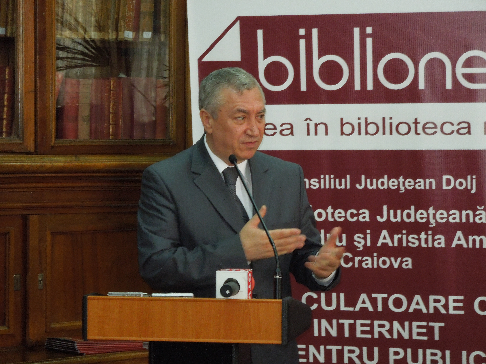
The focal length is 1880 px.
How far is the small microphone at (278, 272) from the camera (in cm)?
456.0
